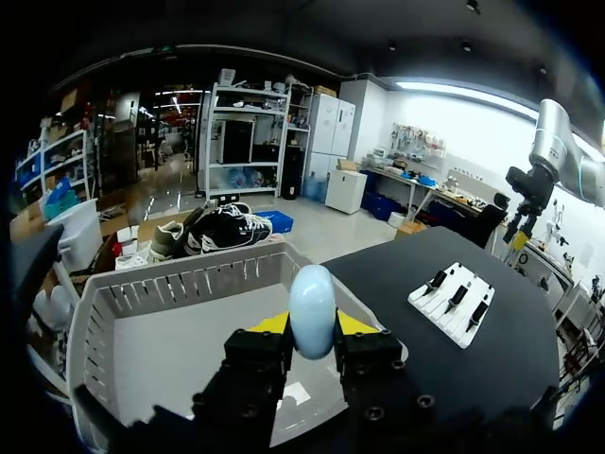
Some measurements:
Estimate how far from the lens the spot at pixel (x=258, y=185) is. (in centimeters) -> 307.6 cm.
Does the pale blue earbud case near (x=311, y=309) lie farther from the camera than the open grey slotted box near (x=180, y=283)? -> No.
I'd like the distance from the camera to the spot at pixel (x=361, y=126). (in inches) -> 130.2 in.
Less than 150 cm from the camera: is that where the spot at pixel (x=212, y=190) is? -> No.
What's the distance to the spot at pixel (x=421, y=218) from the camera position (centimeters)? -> 268.9 cm.
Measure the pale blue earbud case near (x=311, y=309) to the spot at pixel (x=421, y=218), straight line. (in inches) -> 120.1 in.
